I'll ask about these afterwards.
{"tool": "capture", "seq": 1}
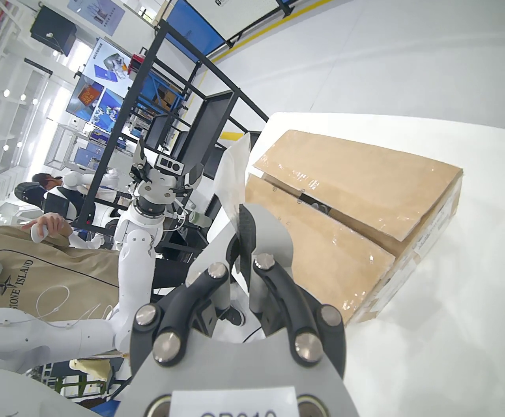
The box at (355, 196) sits 24.9 centimeters from the camera.
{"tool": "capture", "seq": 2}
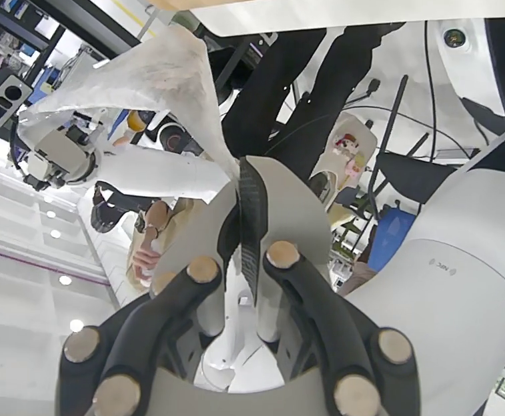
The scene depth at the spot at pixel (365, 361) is 6.4 centimeters.
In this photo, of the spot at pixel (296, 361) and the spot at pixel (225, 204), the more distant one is the spot at pixel (225, 204).
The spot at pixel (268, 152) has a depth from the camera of 94.2 centimeters.
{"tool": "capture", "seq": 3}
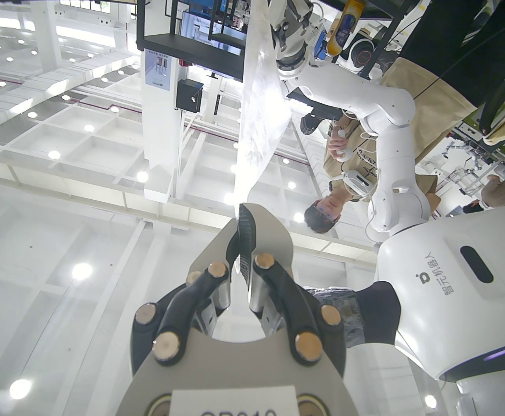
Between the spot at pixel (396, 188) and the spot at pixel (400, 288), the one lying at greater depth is the spot at pixel (396, 188).
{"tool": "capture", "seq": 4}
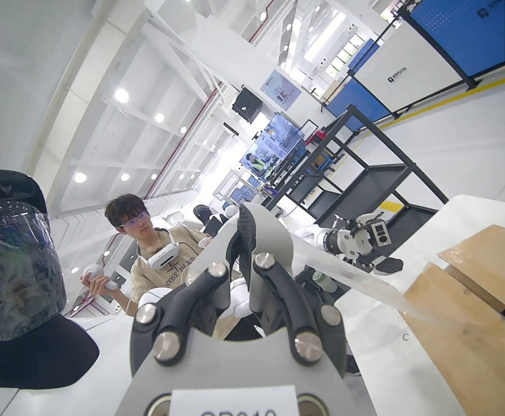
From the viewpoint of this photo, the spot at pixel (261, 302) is 8.4 centimeters away.
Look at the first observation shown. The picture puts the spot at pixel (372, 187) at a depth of 24.3 centimeters.
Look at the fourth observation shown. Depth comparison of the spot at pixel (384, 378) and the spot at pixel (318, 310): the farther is the spot at pixel (384, 378).
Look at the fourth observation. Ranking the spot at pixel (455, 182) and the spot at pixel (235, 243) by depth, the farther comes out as the spot at pixel (455, 182).
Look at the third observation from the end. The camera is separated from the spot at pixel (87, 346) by 6.8 centimeters.
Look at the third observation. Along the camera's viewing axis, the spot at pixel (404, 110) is 40.9 centimeters out.
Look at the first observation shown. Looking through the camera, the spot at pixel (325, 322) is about 6.4 centimeters away.
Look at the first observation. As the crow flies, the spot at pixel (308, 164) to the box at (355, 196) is 10.8 centimeters.
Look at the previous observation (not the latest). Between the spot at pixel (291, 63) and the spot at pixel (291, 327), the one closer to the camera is the spot at pixel (291, 327).
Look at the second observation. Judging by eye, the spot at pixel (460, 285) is 45.6 centimeters from the camera.
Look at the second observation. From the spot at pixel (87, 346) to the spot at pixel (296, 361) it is 4.6 centimeters.
